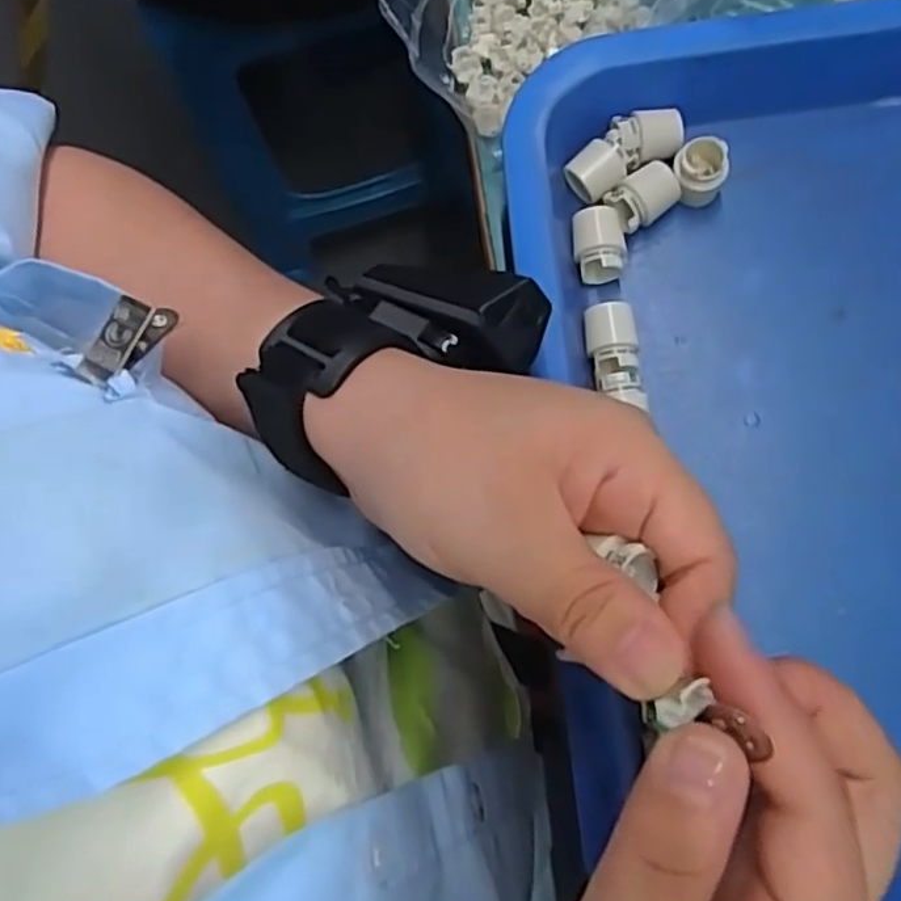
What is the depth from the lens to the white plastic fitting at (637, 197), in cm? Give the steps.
Opposite edges: (618, 217), (675, 174)
Actual span across the view ≈ 3.0 cm
Apparent span = √((675 − 618)² + (217 − 174)²) = 71 px
Focal length ≈ 790 px
Distance from the camera = focal length × actual span / apparent span = 790 × 3.0 / 71 = 33.4 cm
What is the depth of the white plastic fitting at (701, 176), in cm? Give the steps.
Opposite edges: (701, 135), (701, 207)
Actual span across the view ≈ 3.0 cm
Apparent span = 207 − 135 = 72 px
Distance from the camera = focal length × actual span / apparent span = 790 × 3.0 / 72 = 32.9 cm
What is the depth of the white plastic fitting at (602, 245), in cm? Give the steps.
Opposite edges: (600, 203), (599, 286)
Actual span across the view ≈ 3.4 cm
Apparent span = √((600 − 599)² + (286 − 203)²) = 83 px
Distance from the camera = focal length × actual span / apparent span = 790 × 3.4 / 83 = 32.4 cm
